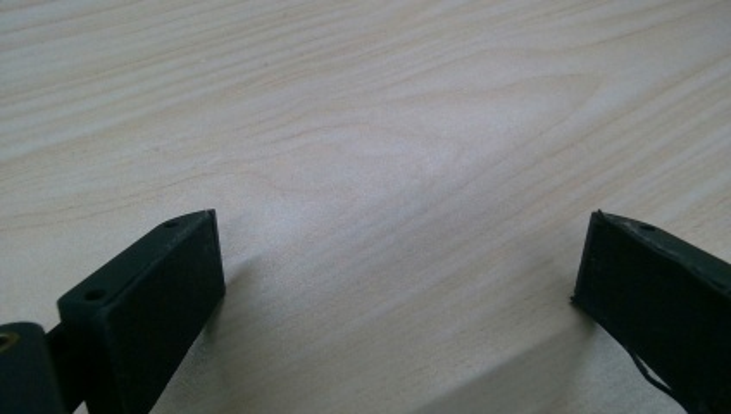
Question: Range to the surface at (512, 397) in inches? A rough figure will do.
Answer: Roughly 3 inches.

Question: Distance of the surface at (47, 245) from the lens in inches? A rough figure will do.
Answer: Around 4 inches.

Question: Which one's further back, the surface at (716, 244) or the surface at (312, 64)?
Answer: The farther one is the surface at (312, 64).

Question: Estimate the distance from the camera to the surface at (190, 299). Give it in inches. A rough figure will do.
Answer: It's roughly 3 inches from the lens.

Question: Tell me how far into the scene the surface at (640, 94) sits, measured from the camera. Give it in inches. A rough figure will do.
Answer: 5 inches.

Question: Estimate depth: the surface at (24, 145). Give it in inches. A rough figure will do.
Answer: Around 5 inches.

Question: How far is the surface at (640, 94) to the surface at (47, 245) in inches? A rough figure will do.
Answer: About 8 inches apart.

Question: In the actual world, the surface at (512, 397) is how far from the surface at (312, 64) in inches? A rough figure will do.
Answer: 5 inches

